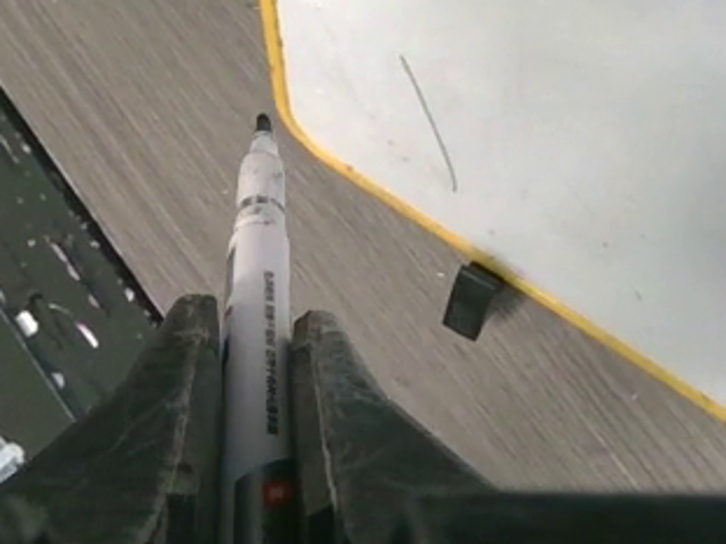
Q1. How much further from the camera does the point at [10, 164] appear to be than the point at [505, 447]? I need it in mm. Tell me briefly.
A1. By about 69 millimetres.

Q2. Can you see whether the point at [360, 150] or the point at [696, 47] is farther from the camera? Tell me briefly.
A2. The point at [360, 150] is further.

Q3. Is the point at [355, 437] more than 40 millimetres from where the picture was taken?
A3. yes

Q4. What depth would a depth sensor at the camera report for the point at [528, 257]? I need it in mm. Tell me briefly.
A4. I'd say 319 millimetres.

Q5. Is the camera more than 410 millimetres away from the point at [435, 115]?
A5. no

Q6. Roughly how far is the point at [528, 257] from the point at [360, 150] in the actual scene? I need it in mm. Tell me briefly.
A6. I get 65 millimetres.

